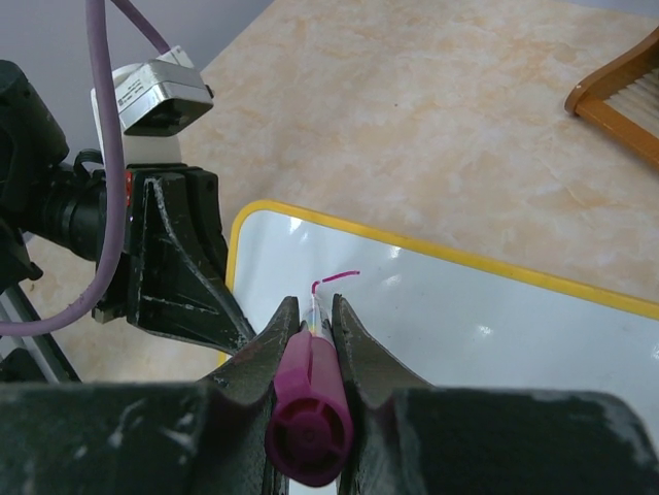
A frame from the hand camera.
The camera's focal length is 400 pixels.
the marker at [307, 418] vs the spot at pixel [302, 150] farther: the spot at pixel [302, 150]
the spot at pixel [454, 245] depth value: 15 inches
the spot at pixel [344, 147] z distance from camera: 19 inches
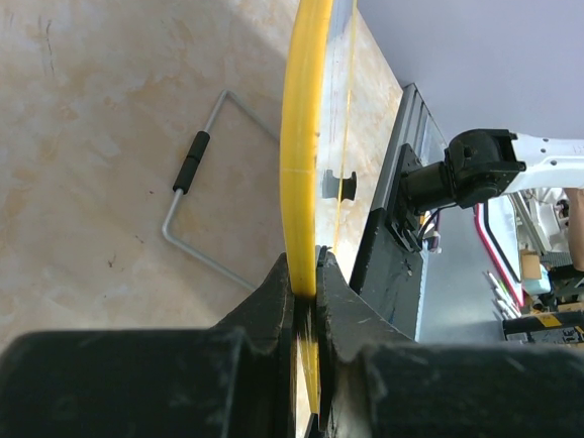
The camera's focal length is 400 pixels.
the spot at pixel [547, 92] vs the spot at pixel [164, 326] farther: the spot at pixel [547, 92]
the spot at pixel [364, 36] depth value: 26 inches
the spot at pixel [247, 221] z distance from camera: 12 inches
